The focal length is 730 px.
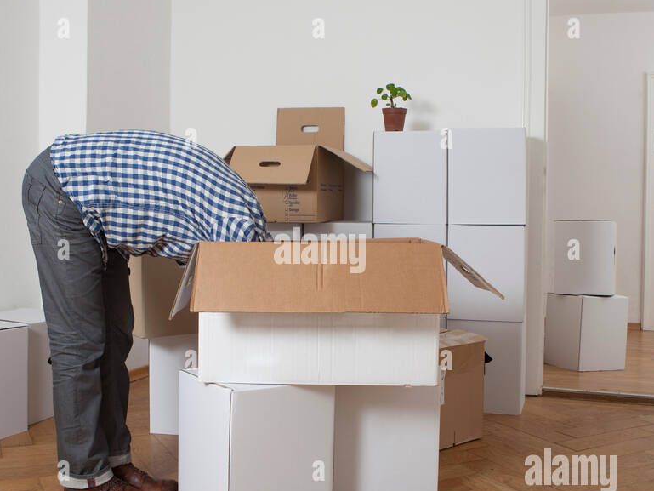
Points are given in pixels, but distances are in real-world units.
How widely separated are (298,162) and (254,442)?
5.08ft

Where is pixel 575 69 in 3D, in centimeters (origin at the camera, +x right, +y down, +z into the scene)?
(188, -133, 567)

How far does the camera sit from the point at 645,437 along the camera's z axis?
2555 millimetres

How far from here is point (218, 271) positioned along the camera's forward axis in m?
1.52

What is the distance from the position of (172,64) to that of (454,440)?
2446 mm

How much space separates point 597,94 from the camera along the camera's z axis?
562 cm

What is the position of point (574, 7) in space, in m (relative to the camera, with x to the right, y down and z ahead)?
(1.80, -1.73, 5.47)

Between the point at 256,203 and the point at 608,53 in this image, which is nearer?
the point at 256,203

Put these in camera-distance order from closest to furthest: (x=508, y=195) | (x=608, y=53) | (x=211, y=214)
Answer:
(x=211, y=214) < (x=508, y=195) < (x=608, y=53)

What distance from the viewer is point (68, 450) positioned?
70.2 inches

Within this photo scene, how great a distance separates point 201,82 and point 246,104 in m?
0.29

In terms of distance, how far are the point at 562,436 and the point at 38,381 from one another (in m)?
1.91

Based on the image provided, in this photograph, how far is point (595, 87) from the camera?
562 cm

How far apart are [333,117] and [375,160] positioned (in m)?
0.46

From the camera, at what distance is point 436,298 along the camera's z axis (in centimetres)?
151

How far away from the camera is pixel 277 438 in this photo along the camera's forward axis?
1.66 meters

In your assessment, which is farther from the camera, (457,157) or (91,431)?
(457,157)

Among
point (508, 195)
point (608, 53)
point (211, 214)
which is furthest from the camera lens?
point (608, 53)

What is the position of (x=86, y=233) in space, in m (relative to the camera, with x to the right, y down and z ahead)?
(-0.57, -0.03, 1.73)

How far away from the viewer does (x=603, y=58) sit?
561 centimetres

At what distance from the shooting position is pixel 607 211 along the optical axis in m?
5.57

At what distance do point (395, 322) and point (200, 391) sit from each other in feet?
1.60

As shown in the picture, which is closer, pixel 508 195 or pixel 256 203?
pixel 256 203
